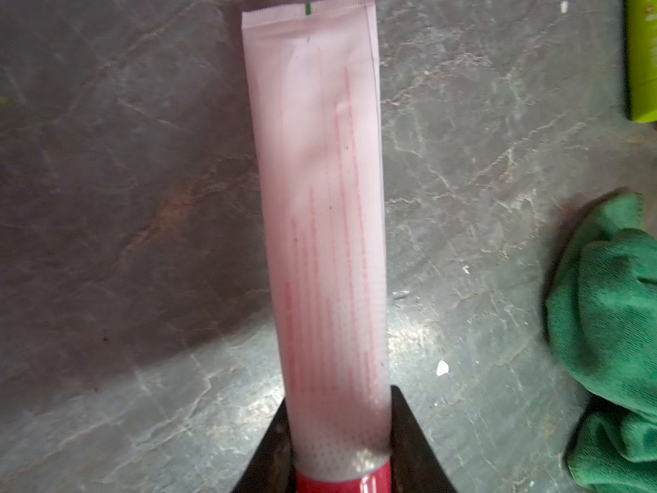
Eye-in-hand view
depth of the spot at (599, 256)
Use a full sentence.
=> The picture puts the spot at (599, 256) at a depth of 16.4 cm.
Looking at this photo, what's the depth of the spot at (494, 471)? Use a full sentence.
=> The distance from the camera to the spot at (494, 471) is 18.8 cm.
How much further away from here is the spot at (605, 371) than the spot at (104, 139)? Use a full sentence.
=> The range offset of the spot at (605, 371) beyond the spot at (104, 139) is 4.8 cm.
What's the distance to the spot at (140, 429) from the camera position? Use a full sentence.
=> From the lens, the spot at (140, 429) is about 12.7 cm away.
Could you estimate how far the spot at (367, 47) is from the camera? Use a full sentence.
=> In this image, the depth of the spot at (367, 47) is roughly 8.3 cm.
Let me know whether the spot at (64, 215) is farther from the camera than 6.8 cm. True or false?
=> True.
